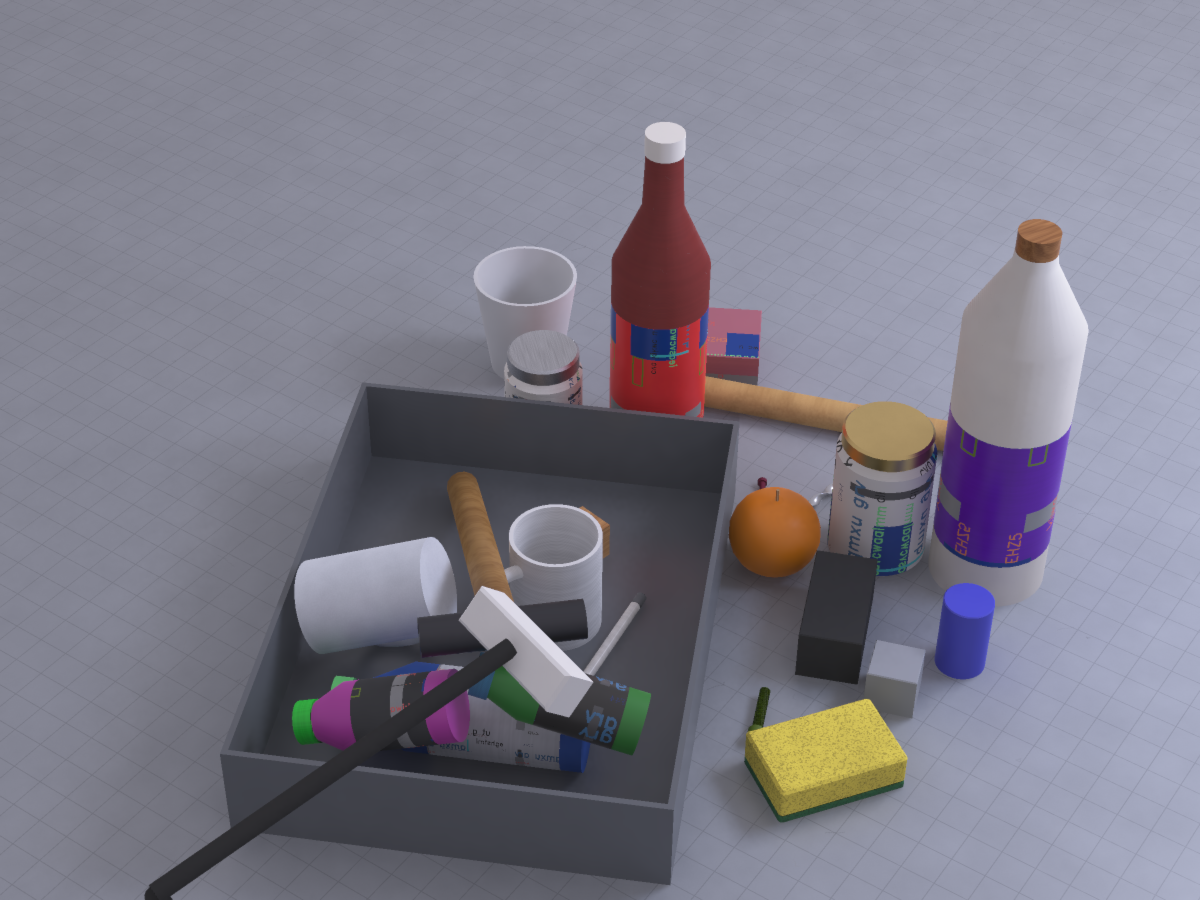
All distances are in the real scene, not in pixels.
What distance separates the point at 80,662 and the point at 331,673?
0.185 m

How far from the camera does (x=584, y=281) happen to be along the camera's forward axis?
79.10 inches

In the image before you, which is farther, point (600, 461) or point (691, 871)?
point (600, 461)

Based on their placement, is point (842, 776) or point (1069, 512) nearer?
point (842, 776)

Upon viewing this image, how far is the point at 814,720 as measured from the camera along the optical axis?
155.7cm

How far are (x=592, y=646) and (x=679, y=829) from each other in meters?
0.183

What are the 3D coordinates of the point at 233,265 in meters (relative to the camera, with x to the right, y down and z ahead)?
(-0.331, -0.167, 2.023)

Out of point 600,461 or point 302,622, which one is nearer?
point 302,622

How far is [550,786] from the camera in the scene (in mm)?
1545

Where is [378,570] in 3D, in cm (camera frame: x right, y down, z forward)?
(-15.4, 8.4, 155.9)

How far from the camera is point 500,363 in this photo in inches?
74.28

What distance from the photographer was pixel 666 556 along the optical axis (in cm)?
172.6

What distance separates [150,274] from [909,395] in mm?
685

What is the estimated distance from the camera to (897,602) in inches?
66.65

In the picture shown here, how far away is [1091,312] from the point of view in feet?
6.496

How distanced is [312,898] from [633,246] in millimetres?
538

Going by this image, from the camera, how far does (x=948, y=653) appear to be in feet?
5.314
